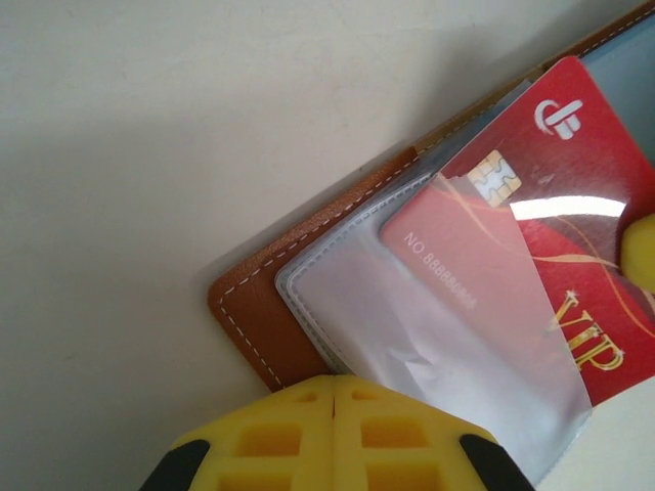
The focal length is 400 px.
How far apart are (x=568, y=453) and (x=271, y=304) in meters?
0.128

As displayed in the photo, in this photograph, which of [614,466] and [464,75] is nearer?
[464,75]

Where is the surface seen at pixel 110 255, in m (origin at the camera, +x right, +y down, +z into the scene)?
(-0.038, 0.002, 0.069)

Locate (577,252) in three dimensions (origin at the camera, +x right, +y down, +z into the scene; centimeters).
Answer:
(5.7, 0.2, 9.1)

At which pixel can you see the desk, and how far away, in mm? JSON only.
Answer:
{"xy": [153, 123], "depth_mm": 68}

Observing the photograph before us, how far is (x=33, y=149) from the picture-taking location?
0.062m

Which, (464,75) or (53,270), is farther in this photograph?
(464,75)

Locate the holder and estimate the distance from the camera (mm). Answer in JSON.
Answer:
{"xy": [256, 307], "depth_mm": 80}

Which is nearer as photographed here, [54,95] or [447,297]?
[54,95]

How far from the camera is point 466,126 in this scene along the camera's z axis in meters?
0.094

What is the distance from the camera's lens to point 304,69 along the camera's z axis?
0.078 metres

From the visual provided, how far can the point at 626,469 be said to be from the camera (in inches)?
6.25

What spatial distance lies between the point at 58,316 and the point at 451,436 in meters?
0.067

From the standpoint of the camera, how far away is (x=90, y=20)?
2.46 inches

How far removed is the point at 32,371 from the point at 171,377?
0.88 inches

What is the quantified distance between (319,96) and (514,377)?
7.9 cm

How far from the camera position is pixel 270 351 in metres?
0.083

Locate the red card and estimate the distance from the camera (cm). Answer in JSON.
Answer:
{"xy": [573, 194], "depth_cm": 8.7}

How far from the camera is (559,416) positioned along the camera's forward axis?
4.05 inches

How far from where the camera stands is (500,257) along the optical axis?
0.088 meters
